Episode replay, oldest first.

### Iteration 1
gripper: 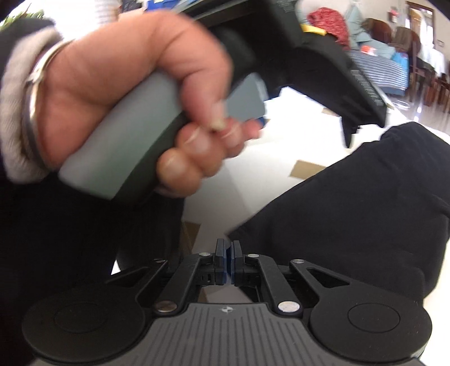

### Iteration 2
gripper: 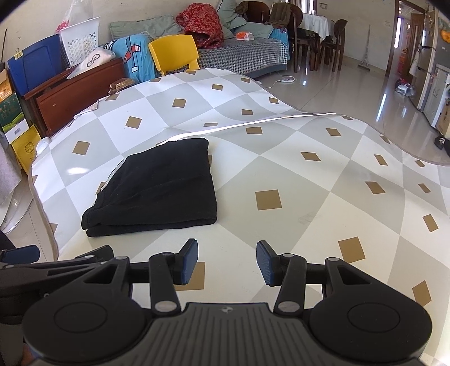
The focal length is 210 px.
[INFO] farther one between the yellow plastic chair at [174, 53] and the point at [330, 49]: The point at [330, 49].
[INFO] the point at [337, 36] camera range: 192.6 cm.
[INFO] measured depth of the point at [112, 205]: 33.4 cm.
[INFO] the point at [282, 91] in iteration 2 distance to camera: 154.0 cm.
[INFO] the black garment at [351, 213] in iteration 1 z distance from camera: 17.9 cm.
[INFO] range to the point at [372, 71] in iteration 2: 300.7 cm.
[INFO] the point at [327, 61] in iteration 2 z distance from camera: 244.1 cm.
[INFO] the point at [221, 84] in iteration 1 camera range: 7.8 cm.
